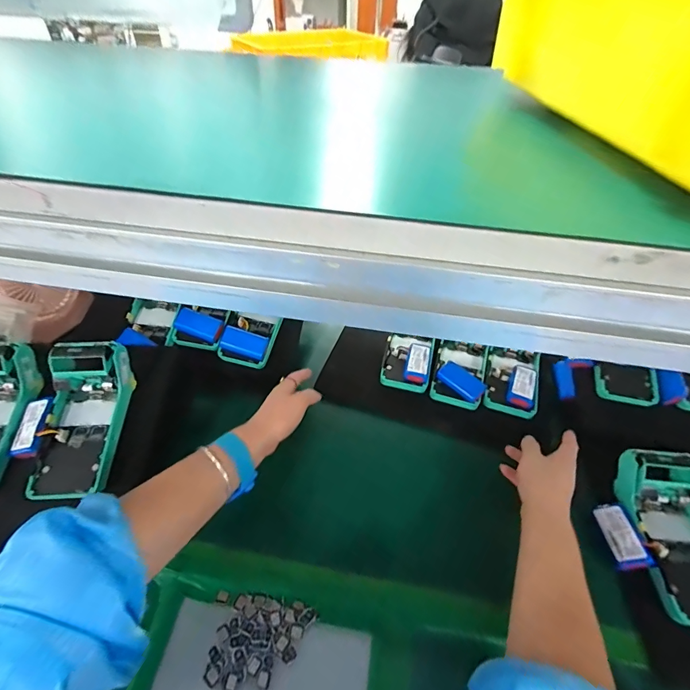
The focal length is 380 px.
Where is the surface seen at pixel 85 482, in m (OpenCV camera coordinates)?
(-0.276, 0.146, 0.407)

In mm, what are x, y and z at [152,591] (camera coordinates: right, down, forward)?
(-200, 256, 398)

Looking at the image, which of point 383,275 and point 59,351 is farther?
point 59,351

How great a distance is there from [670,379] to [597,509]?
217mm

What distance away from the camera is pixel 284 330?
2.053 feet

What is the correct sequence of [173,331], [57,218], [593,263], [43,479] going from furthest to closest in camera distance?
1. [173,331]
2. [43,479]
3. [57,218]
4. [593,263]

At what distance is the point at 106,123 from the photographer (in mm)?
781

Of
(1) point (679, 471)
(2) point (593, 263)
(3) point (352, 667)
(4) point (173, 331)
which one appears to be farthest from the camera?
(4) point (173, 331)

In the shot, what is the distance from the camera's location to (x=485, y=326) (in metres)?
0.191

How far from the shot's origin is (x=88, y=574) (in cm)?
26.2

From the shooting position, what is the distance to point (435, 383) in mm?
581

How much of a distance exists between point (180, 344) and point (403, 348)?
1.141 feet

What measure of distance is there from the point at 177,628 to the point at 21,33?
81.5 cm

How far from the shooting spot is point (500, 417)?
1.788 feet

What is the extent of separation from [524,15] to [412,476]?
18.54 inches

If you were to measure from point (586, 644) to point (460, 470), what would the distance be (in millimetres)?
221

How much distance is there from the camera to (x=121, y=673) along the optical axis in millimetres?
282

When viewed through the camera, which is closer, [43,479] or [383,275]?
[383,275]

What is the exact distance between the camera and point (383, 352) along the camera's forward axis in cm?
62.2

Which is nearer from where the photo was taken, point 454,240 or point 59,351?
point 454,240

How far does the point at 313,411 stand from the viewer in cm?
56.4

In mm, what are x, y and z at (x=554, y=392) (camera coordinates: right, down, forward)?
(319, 72, 584)

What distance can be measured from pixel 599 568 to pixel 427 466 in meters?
0.212
